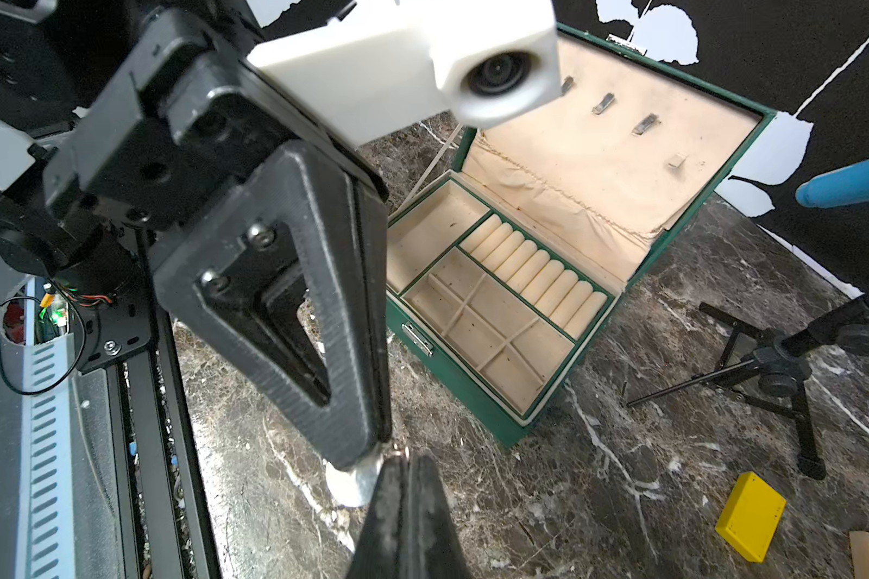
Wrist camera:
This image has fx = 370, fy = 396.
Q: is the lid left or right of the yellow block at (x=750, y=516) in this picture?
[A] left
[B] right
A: A
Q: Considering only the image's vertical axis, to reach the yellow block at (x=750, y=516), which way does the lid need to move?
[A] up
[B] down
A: B
